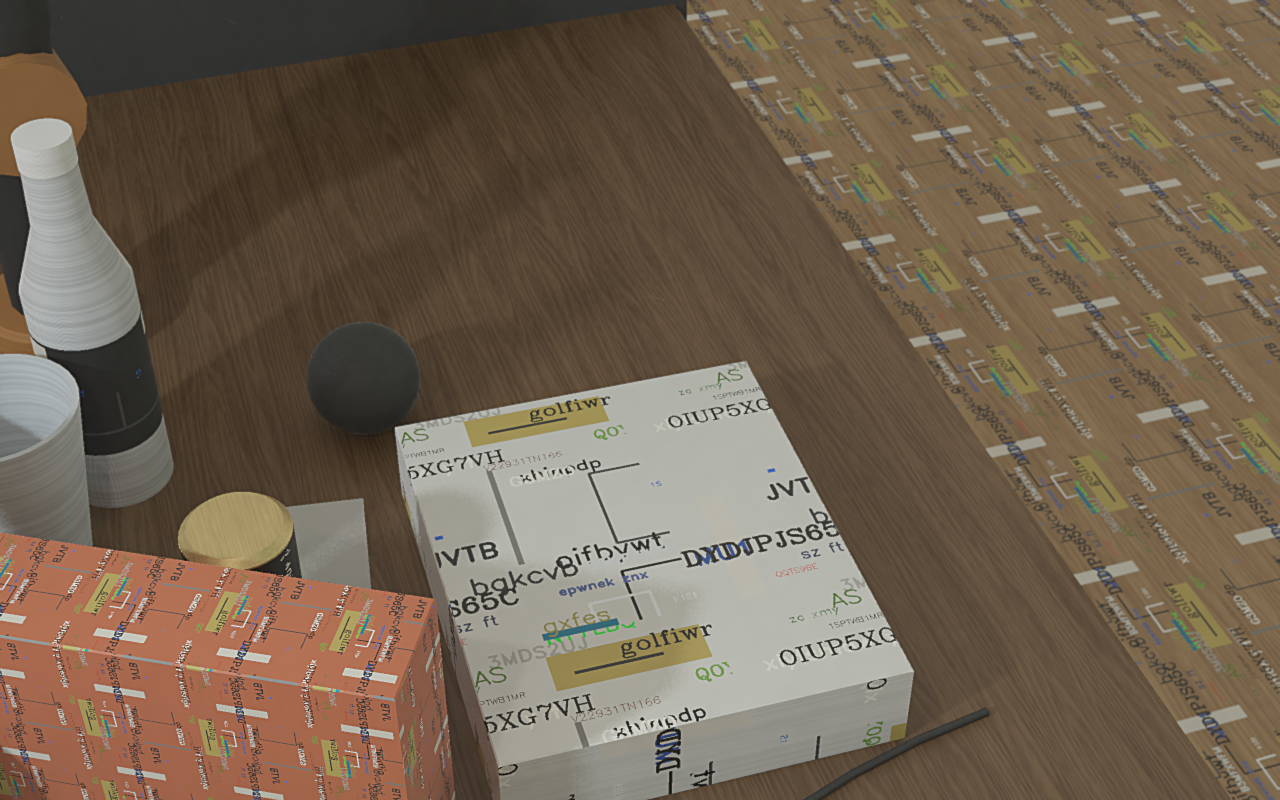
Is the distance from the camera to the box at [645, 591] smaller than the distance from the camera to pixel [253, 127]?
yes
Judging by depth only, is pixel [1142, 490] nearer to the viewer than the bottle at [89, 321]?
no
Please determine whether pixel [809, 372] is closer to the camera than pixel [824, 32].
yes
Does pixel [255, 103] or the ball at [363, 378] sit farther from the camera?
pixel [255, 103]
